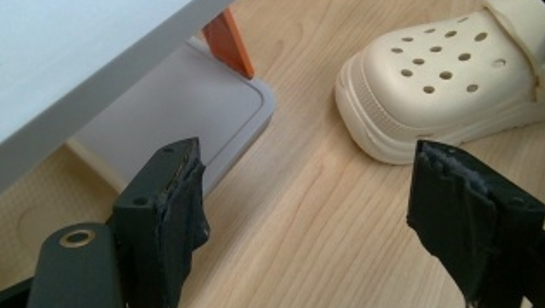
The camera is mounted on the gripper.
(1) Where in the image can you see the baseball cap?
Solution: Baseball cap not found
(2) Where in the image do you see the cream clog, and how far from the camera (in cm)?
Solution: column 457, row 64, 27.2 centimeters
